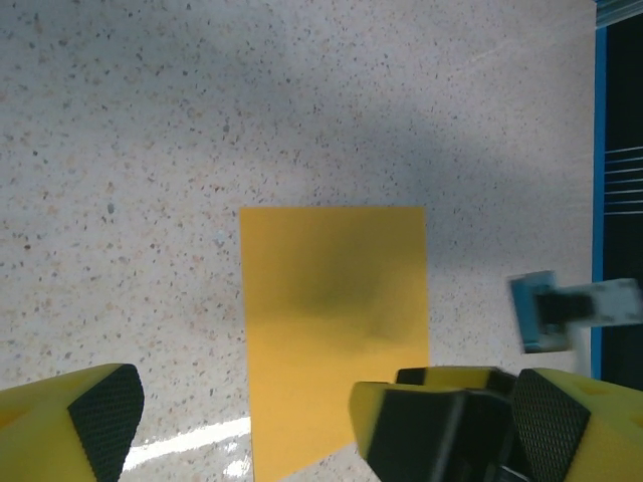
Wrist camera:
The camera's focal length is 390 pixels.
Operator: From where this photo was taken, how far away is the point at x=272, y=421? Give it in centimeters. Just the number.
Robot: 26.9
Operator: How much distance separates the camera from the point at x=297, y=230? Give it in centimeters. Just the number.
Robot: 28.2
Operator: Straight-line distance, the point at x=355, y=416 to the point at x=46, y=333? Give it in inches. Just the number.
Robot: 6.3
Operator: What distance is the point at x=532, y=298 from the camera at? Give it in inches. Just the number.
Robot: 7.7
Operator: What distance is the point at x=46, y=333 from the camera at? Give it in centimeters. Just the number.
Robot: 19.1
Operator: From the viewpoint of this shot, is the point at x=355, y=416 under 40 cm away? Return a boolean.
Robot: True
